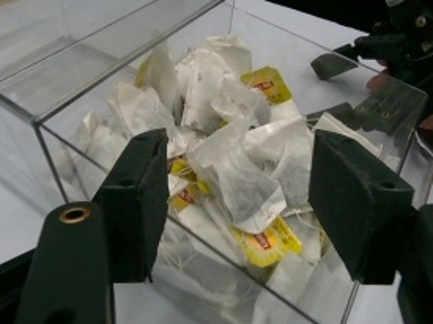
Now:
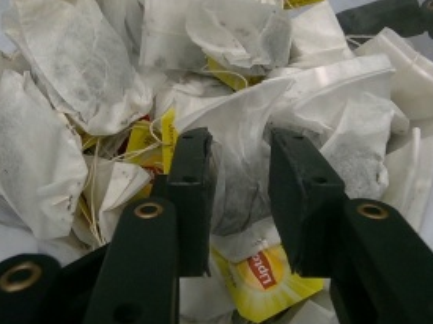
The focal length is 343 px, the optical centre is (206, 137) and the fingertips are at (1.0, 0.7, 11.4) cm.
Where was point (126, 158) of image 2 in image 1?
[172, 173]
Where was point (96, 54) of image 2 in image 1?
[157, 117]
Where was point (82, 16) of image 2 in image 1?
[149, 98]
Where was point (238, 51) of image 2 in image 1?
[240, 116]
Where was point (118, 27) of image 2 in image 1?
[169, 106]
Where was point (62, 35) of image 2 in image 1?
[137, 106]
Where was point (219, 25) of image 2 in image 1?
[230, 101]
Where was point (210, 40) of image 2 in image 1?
[224, 109]
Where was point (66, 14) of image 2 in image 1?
[140, 96]
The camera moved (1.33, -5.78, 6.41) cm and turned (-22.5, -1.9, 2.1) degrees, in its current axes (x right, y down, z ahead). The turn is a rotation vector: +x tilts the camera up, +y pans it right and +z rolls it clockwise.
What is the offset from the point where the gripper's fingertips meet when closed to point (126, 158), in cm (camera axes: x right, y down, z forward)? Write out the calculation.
Same point in image 1: (172, 173)
Lens distortion: small
Without the rotation = (172, 173) rotated by (22.5, 1.9, -2.1) degrees = (181, 37)
Disparity in y = 37 - 158 = -121 px
Pixels from centre = 37 - 137 = -100 px
Depth = (focal length * move down - pixels from centre * move ahead) / disparity = (343 * (-5.78) - (-100) * 6.41) / (-121) = (-1982.54 - (-641)) / (-121) = -1341.54 / (-121) = 11.1 cm
Right of the camera = (x - centre x) * depth / focal length = (126 - 206) * 11.1 / 343 = -2.6 cm
Down from the camera = (y - centre y) * depth / focal length = (158 - 137) * 11.1 / 343 = 0.7 cm
From the fingertips = (right, down, depth) - fingertips = (-2.6, 0.7, 11.1) - (1.0, 0.7, 11.4) = (-3.6, 0.0, -0.3) cm
Between the fingers? maybe
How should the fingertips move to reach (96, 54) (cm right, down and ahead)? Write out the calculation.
Same point in image 1: (157, 117)
Lens distortion: small
Without the rotation = (157, 117) rotated by (22.5, 1.9, -2.1) degrees = (161, -27)
Disparity in y = -27 - 54 = -81 px
Pixels from centre = -27 - 137 = -164 px
Depth = (focal length * move down - pixels from centre * move ahead) / disparity = (343 * (-5.78) - (-164) * 6.41) / (-81) = (-1982.54 - (-1051.24)) / (-81) = -931.3 / (-81) = 11.5 cm
Right of the camera = (x - centre x) * depth / focal length = (96 - 206) * 11.5 / 343 = -3.7 cm
Down from the camera = (y - centre y) * depth / focal length = (54 - 137) * 11.5 / 343 = -2.8 cm
From the fingertips = (right, down, depth) - fingertips = (-3.7, -2.8, 11.5) - (1.0, 0.7, 11.4) = (-4.7, -3.5, 0.1) cm
Between the fingers? no
